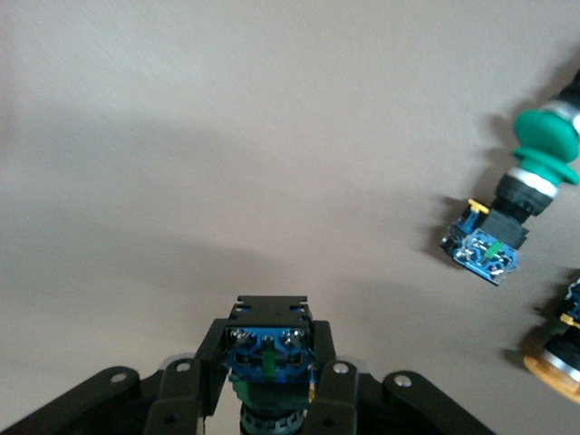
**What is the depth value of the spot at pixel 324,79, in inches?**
approximately 8.5 in

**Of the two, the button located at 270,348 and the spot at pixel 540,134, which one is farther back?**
the spot at pixel 540,134

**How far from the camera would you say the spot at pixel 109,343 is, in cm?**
approximately 26.9 cm

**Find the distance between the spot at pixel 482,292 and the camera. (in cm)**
approximately 24.1 cm

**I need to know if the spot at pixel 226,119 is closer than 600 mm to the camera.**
yes

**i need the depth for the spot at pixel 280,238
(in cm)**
approximately 24.1 cm

